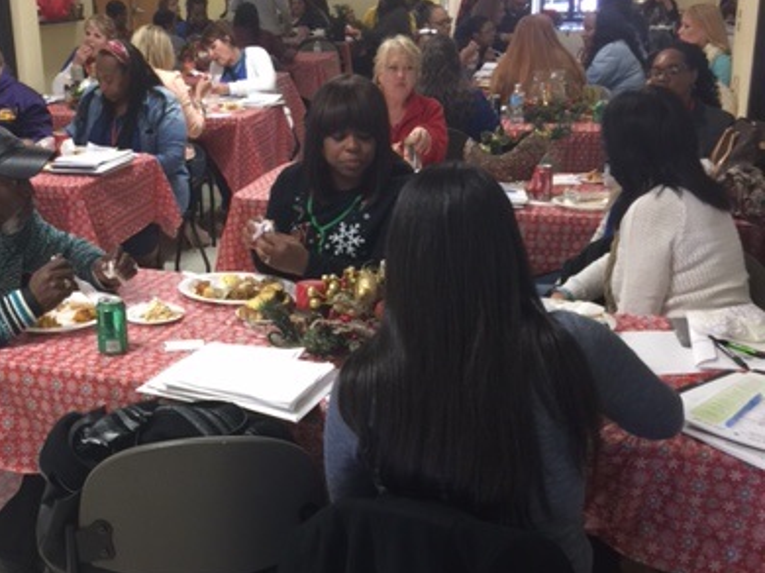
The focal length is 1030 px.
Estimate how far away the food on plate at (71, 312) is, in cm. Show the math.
Edges: (38, 320), (96, 318)
True size ~ 13.4 cm
Size in the image = sqrt((96 - 38)**2 + (320 - 318)**2) = 58 px
Depth = focal length * true size / size in the image = 1030 * 13.4 / 58 = 238.0 cm
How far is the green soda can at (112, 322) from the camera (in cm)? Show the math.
Edges: (110, 296), (113, 356)
True size ~ 12.8 cm
Size in the image = sqrt((113 - 110)**2 + (356 - 296)**2) = 60 px
Depth = focal length * true size / size in the image = 1030 * 12.8 / 60 = 219.7 cm
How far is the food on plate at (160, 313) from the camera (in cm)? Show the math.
Edges: (129, 312), (184, 312)
True size ~ 12.7 cm
Size in the image = 184 - 129 = 55 px
Depth = focal length * true size / size in the image = 1030 * 12.7 / 55 = 237.8 cm
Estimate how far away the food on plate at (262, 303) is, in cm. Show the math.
Edges: (237, 316), (287, 290)
True size ~ 12.6 cm
Size in the image = sqrt((287 - 237)**2 + (316 - 290)**2) = 56 px
Depth = focal length * true size / size in the image = 1030 * 12.6 / 56 = 231.8 cm
